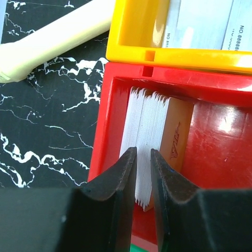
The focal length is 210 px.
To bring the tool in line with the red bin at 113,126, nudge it left.
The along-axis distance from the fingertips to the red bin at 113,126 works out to 0.9 inches.
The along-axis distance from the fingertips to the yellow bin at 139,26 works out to 3.3 inches.
